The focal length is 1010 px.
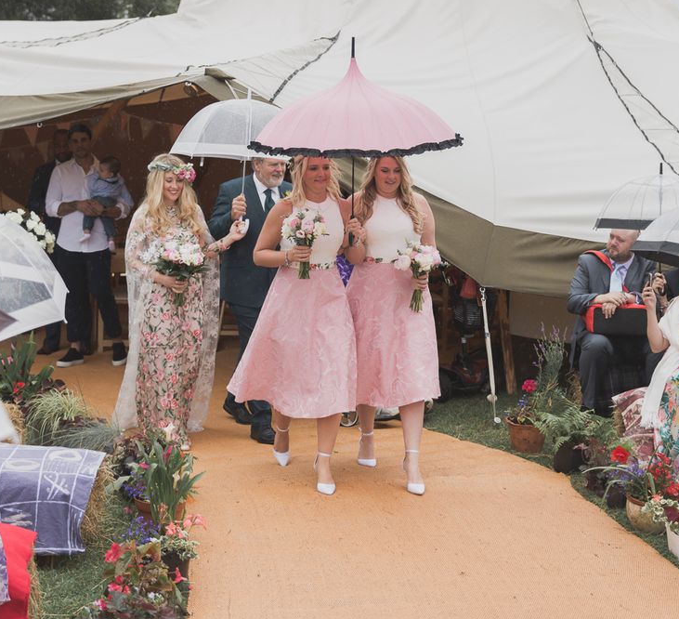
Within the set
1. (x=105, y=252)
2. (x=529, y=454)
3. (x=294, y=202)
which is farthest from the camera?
(x=105, y=252)

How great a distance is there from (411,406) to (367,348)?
1.33 ft

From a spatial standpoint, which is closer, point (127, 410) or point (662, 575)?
point (662, 575)

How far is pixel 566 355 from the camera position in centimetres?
816

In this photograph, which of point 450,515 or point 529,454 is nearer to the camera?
point 450,515

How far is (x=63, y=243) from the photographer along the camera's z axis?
8.86 meters

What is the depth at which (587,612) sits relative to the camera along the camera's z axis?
13.8ft

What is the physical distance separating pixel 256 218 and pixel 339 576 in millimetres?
2737

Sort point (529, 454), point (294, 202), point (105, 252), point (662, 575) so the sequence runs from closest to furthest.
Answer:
point (662, 575)
point (294, 202)
point (529, 454)
point (105, 252)

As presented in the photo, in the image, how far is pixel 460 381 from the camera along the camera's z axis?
798 centimetres

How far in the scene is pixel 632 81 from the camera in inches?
326

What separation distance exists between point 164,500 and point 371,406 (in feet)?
5.27

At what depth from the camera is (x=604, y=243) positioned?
7.14 metres

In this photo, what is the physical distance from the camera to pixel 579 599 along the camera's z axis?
432 cm

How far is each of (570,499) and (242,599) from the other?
7.17 feet

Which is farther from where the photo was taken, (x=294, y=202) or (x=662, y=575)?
(x=294, y=202)

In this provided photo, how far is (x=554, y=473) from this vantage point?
6085 mm

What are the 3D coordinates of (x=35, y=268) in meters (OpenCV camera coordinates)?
(-0.95, -0.13, 3.17)

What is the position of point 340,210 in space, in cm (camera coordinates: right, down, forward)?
(1, -54, 553)

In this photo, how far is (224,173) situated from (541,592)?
9012 mm

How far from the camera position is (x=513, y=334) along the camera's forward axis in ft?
28.4

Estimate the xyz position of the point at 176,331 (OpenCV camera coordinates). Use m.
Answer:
(-1.01, 0.13, 6.24)

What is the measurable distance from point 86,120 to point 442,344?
4.93m
